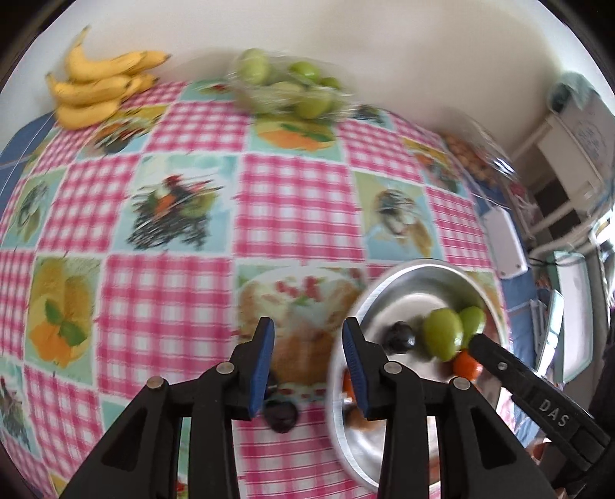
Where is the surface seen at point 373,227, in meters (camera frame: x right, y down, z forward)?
(0.072, -0.039, 0.246)

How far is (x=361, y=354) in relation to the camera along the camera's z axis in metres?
0.09

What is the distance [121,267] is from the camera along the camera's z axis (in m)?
0.16

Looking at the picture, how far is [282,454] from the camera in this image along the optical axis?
14.2cm

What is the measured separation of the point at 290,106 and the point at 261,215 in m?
0.17

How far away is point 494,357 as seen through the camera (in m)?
0.11

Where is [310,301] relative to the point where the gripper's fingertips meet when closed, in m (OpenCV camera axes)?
(0.004, -0.003, 0.067)

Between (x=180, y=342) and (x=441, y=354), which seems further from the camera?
(x=441, y=354)

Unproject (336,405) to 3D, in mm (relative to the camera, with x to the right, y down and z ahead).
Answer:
(20, 96, 139)

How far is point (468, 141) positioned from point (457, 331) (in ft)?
1.17

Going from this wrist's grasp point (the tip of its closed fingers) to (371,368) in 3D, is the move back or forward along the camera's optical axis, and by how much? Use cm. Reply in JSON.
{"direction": "back", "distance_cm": 5.1}

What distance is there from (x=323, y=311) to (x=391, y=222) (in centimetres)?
13.5

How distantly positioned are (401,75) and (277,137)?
0.29m

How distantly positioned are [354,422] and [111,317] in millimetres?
216

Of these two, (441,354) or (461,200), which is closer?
(441,354)

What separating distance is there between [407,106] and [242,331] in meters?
0.48

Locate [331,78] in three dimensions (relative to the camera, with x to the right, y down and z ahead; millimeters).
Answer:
(41, -303, 296)

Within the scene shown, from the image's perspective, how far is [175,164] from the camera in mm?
211

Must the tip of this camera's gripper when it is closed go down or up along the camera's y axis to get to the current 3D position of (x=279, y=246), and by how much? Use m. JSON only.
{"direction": "up", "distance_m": 0.050}

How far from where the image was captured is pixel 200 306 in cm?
17.2

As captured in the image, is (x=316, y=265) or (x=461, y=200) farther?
(x=461, y=200)

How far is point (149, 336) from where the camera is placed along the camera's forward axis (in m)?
0.15

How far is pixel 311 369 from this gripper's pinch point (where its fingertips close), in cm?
6.8

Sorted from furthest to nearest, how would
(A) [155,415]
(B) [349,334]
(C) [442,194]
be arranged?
1. (C) [442,194]
2. (B) [349,334]
3. (A) [155,415]

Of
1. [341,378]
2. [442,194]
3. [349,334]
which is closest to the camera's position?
[349,334]

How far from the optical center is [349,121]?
0.32 m

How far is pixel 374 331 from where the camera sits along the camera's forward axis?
0.655 ft
